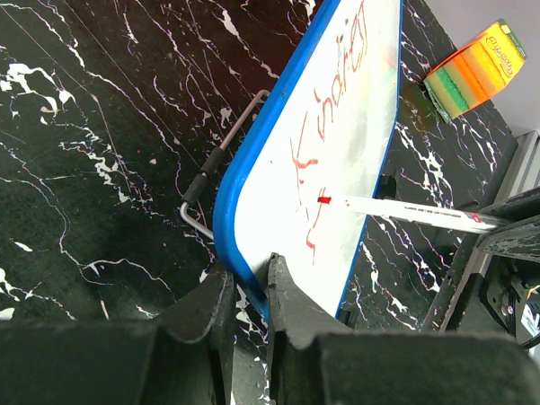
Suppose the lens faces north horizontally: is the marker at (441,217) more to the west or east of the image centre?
east
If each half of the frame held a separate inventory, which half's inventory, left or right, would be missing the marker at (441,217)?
left
